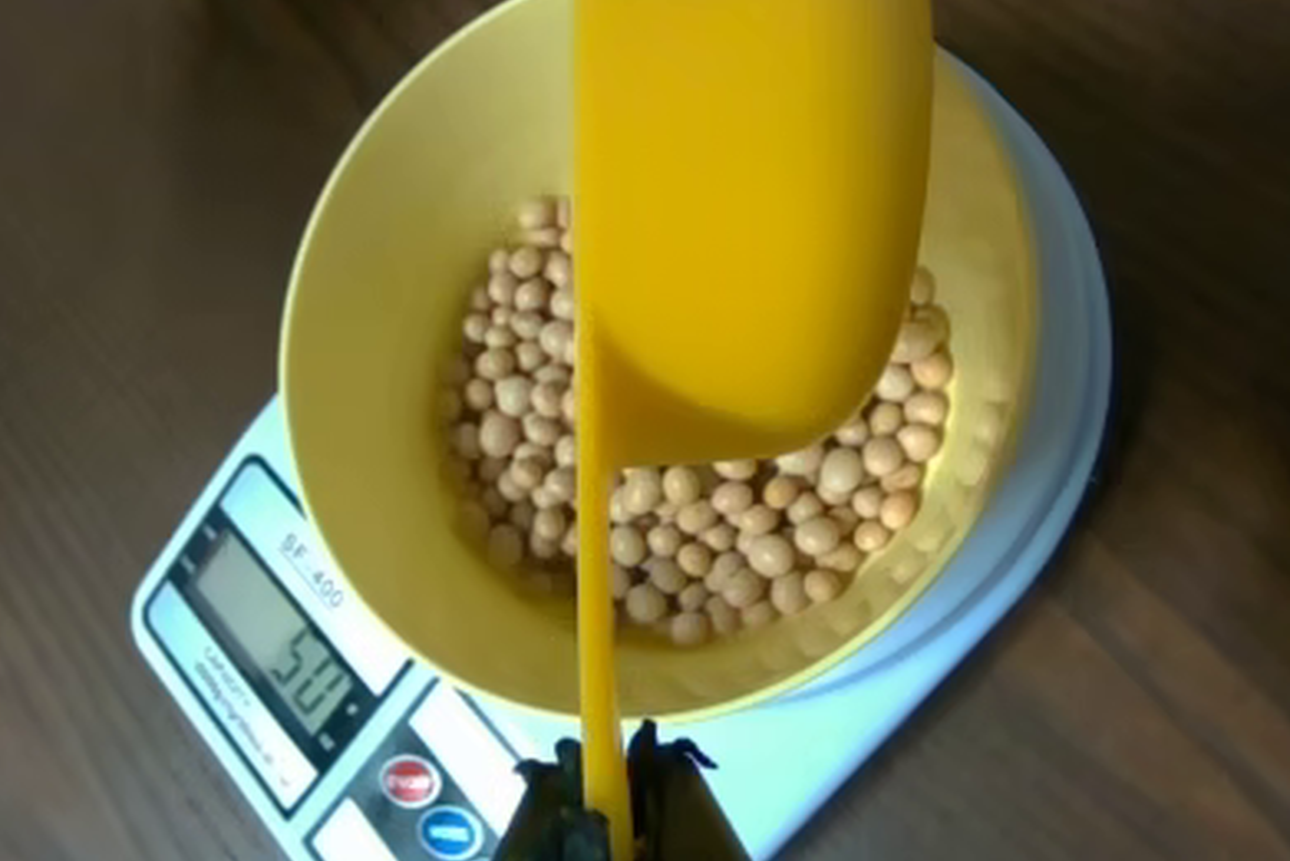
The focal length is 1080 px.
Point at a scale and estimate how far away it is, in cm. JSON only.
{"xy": [371, 757], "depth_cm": 23.5}
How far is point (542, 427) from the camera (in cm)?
19.5
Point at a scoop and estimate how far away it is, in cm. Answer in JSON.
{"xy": [750, 31], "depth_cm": 9.4}
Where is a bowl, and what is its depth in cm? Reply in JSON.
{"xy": [456, 153], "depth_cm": 19.3}
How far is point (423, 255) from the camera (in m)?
0.198
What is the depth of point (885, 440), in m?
0.178
